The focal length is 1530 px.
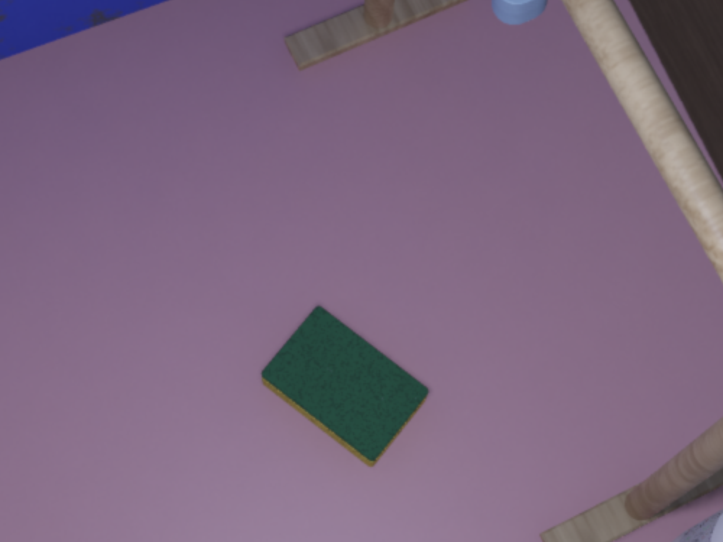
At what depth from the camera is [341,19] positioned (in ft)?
4.224

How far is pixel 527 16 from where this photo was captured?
89.8 cm

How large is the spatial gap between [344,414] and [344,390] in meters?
0.018

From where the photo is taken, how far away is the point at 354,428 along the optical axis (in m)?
1.163

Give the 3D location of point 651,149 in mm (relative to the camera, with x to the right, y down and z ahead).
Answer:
(156, -65, 818)

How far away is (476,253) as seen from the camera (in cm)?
124.2

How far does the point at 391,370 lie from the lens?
1178mm

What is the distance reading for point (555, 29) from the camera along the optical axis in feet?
4.284

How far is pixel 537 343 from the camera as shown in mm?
1220

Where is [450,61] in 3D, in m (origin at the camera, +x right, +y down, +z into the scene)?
(0.075, -0.177, 1.293)

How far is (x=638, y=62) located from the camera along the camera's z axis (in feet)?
2.698

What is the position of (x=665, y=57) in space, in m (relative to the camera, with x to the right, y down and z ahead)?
(0.443, -0.312, 2.220)

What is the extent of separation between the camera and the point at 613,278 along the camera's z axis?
1239 mm
